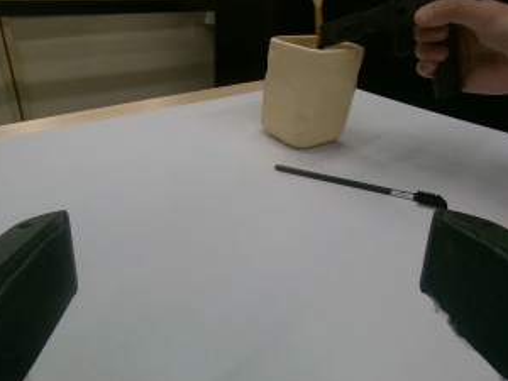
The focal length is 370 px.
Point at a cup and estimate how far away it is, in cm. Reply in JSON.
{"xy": [312, 73], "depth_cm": 37.3}
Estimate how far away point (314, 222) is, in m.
0.30
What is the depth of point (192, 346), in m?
0.20
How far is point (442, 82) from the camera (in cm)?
36.9
